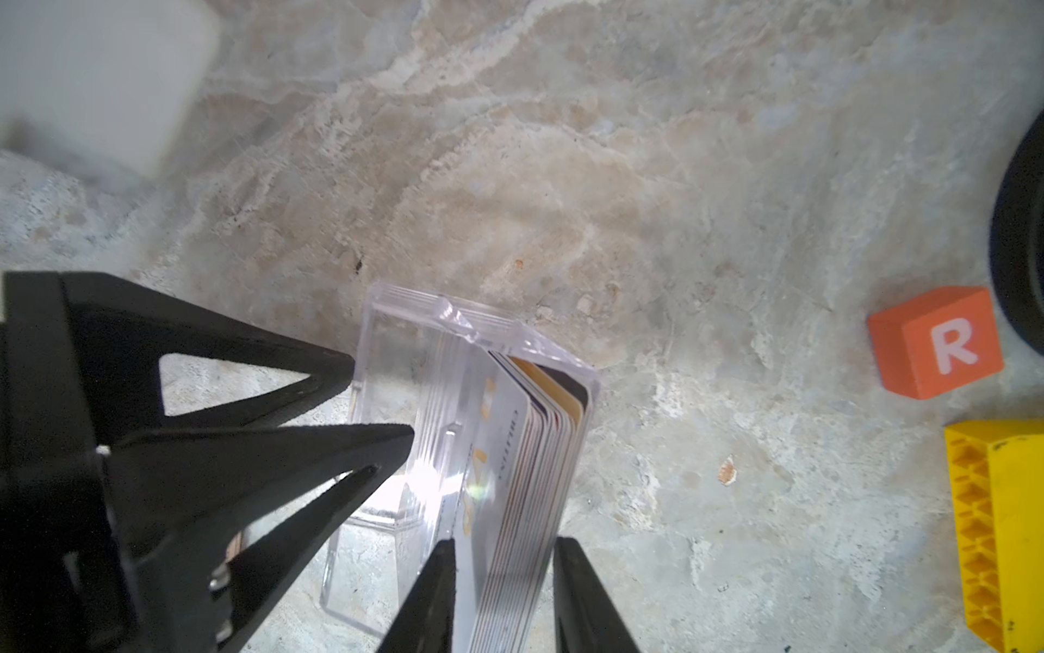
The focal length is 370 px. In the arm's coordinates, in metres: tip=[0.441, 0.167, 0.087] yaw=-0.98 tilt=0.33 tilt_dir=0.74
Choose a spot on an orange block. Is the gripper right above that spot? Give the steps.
Orange block: pixel (931, 344)
Spot straight below the gripper: (500, 562)
Gap right in the image: about 0.154 m
Gap up in the image: about 0.047 m
Image right, in the arm's axes = (cos(yaw), sin(yaw)) = (cos(-0.98), sin(-0.98)) = (0.557, -0.830)
Image up, in the arm's axes = (-sin(yaw), cos(yaw)) = (0.830, 0.557)
Move = gap right * image right + gap up * image up = 0.154 * (0.557, -0.830) + 0.047 * (0.830, 0.557) = (0.125, -0.102) m
Target = tip + move = (0.441, 0.167) + (0.125, -0.102) = (0.566, 0.065) m
Length of the move = sqrt(0.125^2 + (-0.102)^2) = 0.161 m
Lined up (within 0.02 m)? 0.161 >= 0.02, so no
